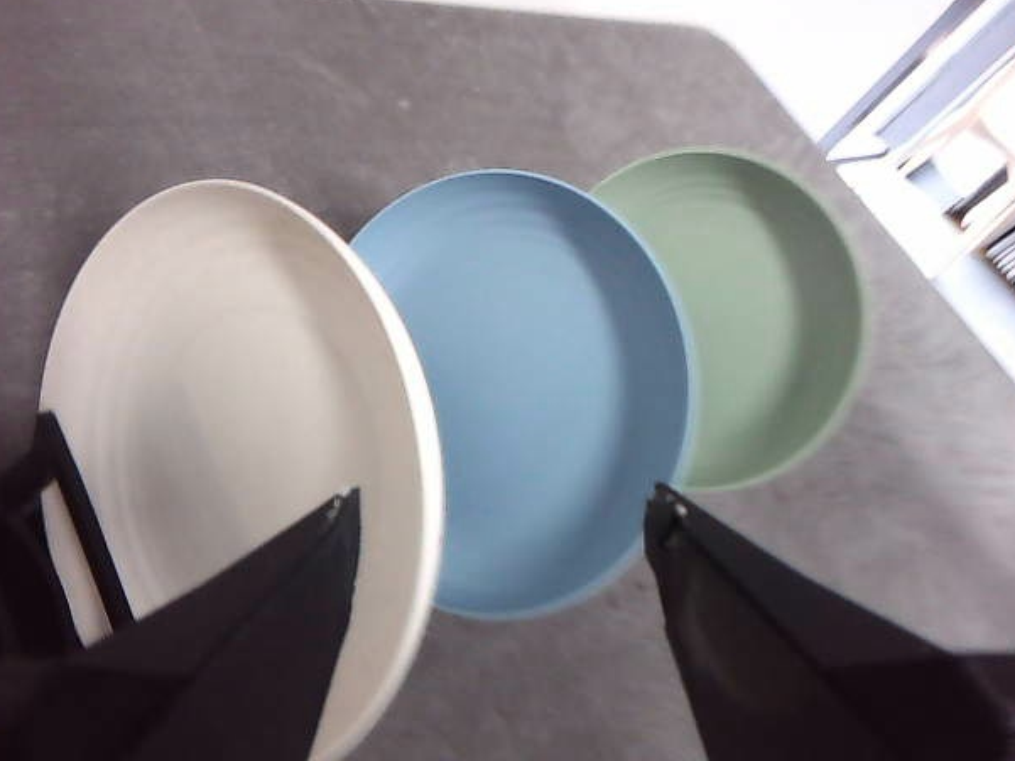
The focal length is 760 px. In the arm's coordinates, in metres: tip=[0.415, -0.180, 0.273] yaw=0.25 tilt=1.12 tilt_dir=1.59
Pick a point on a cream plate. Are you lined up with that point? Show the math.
Cream plate: at (225, 441)
Going straight down, the gripper lands: below the picture
Offset right in the picture ≈ -0.044 m
Offset up in the picture ≈ 0.104 m
Picture right, in the arm's axes = (cos(yaw), sin(yaw)) = (cos(0.25), sin(0.25)) = (0.969, 0.247)
Picture up, in the arm's axes = (-sin(yaw), cos(yaw)) = (-0.247, 0.969)
Move = offset right * picture right + offset up * picture up = -0.044 * (0.969, 0.247) + 0.104 * (-0.247, 0.969) = (-0.068, 0.090) m
Goal = tip + move = (0.415, -0.180) + (-0.068, 0.090) = (0.347, -0.090) m
Distance to move = sqrt((-0.068)^2 + 0.090^2) = 0.113 m
Lined up (within 0.02 m)? 0.113 >= 0.02, so no
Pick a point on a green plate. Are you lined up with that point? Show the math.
Green plate: at (747, 313)
Going straight down, the gripper lands: below the picture
Offset right in the picture ≈ 0.217 m
Offset up in the picture ≈ 0.249 m
Picture right, in the arm's axes = (cos(yaw), sin(yaw)) = (cos(0.25), sin(0.25)) = (0.969, 0.247)
Picture up, in the arm's axes = (-sin(yaw), cos(yaw)) = (-0.247, 0.969)
Move = offset right * picture right + offset up * picture up = 0.217 * (0.969, 0.247) + 0.249 * (-0.247, 0.969) = (0.149, 0.295) m
Goal = tip + move = (0.415, -0.180) + (0.149, 0.295) = (0.564, 0.115) m
Distance to move = sqrt(0.149^2 + 0.295^2) = 0.330 m
Lined up (within 0.02 m)? 0.330 >= 0.02, so no
